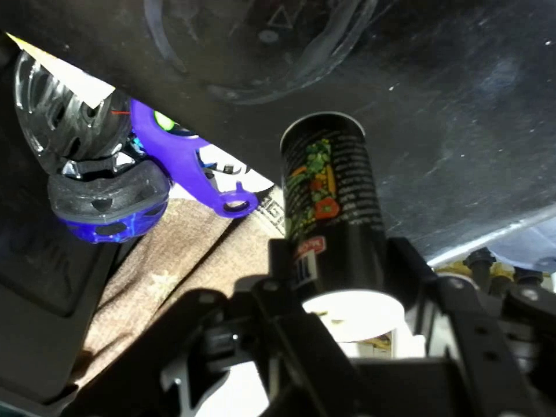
Please report the distance between the lens and the pepper cellar at column 335, row 185. I need it in centimetres. Reply in plain English.
The distance from the camera to the pepper cellar at column 335, row 185 is 16.8 centimetres.
Under 120 centimetres from the camera, the helmet at column 90, row 133? Yes or no?
yes
Which of these two is further from the camera: pixel column 551, row 266, pixel column 76, row 22? Reply in plain English.
Between pixel column 551, row 266 and pixel column 76, row 22, the one lying at greater depth is pixel column 551, row 266.
